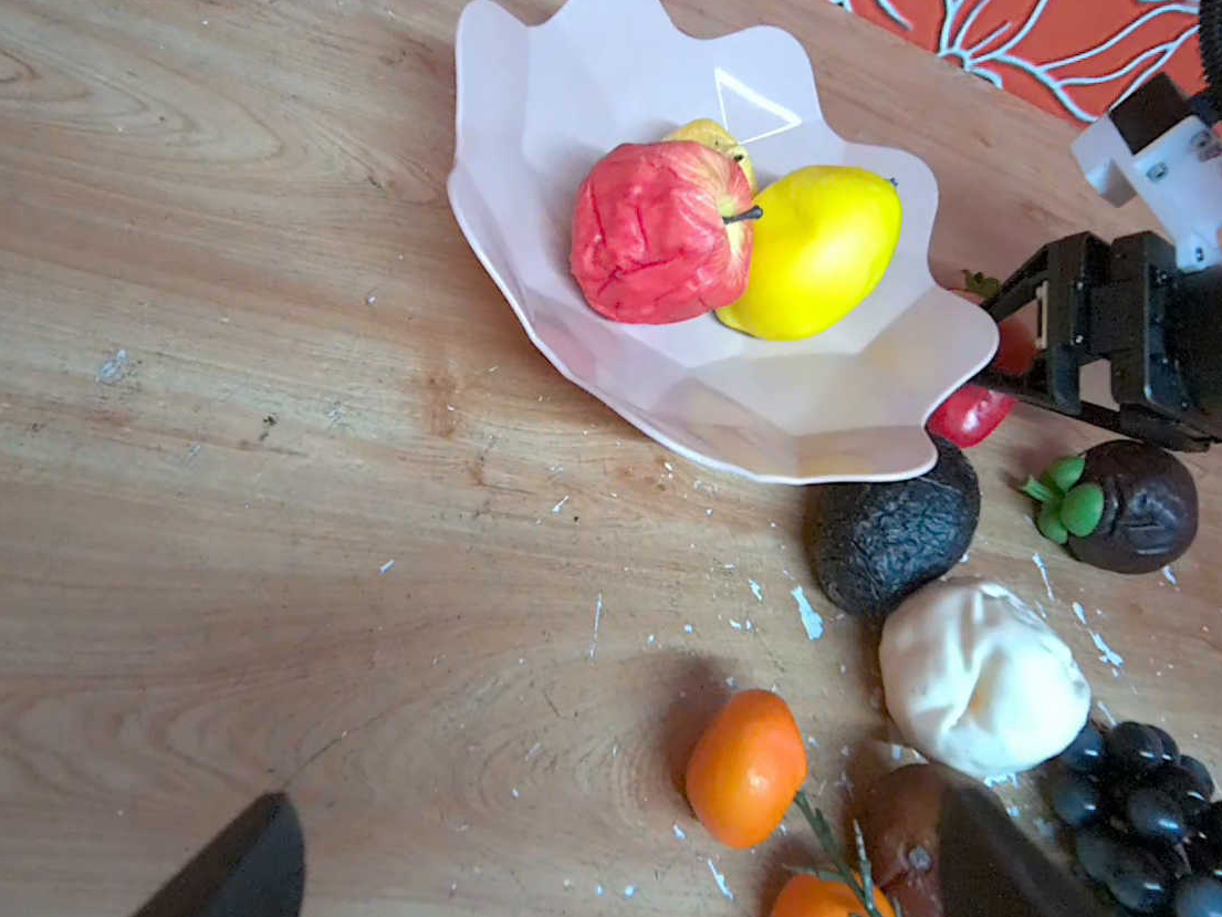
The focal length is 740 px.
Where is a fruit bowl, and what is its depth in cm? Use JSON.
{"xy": [786, 413], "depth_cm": 31.9}
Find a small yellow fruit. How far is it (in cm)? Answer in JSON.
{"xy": [831, 210], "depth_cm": 31.3}
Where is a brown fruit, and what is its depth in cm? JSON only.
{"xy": [897, 813], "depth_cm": 23.9}
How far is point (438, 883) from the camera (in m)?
0.206
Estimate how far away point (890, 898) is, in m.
0.232
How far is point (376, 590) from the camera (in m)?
0.237
